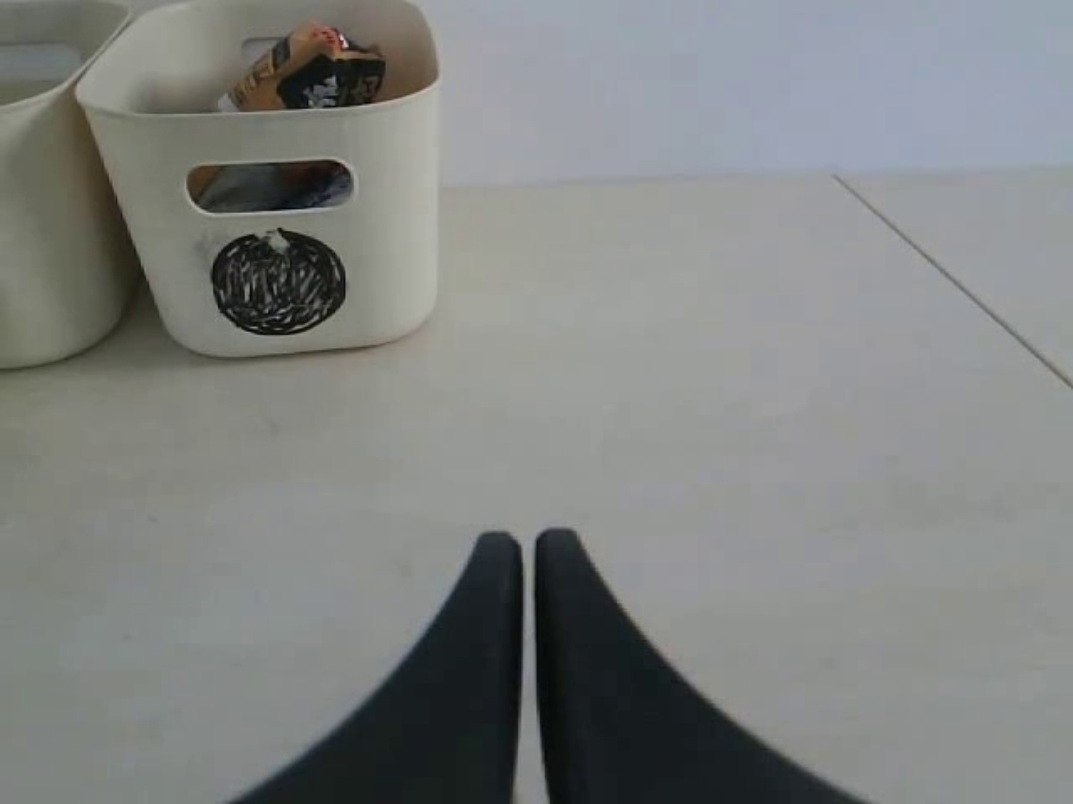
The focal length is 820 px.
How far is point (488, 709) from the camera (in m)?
0.074
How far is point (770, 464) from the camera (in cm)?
40.2
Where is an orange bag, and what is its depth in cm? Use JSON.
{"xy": [311, 69], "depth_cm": 45.5}
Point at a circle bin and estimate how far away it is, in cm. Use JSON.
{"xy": [388, 201], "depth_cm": 42.2}
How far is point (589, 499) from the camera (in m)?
0.380
